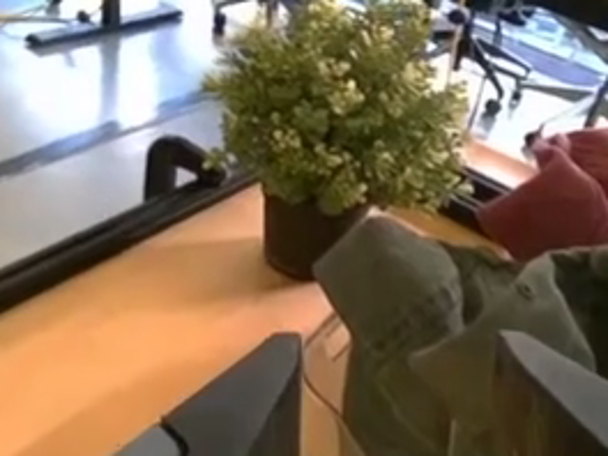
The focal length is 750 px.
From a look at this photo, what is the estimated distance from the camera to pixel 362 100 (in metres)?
0.459

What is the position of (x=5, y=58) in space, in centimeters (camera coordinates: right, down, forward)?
(-121.2, -68.7, 304.4)

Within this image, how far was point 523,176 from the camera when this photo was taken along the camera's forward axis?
803 millimetres

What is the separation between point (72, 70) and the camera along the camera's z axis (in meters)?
3.087

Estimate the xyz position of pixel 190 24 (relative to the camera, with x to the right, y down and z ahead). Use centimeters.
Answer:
(-57.0, -101.7, 375.1)

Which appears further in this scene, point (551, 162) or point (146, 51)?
point (146, 51)

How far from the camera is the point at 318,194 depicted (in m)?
0.501

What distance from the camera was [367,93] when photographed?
47.2 cm

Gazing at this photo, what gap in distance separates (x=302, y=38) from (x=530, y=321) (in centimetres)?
24.1

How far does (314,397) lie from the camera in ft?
1.611

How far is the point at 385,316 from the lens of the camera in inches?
14.68

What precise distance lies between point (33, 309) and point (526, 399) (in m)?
0.475

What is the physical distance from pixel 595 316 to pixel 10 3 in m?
3.720

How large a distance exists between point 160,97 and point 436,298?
278.5cm

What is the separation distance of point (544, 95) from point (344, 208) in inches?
126.70

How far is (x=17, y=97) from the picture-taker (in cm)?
279.5

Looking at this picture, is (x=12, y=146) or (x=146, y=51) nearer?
(x=12, y=146)

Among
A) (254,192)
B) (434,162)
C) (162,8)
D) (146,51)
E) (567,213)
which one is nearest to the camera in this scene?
(567,213)

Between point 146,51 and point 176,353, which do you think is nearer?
point 176,353

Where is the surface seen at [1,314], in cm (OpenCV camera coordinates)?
(-20.4, 5.8, 50.2)

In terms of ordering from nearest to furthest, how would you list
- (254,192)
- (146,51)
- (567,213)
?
1. (567,213)
2. (254,192)
3. (146,51)

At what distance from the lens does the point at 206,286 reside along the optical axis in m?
0.567

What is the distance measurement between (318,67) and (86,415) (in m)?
0.254
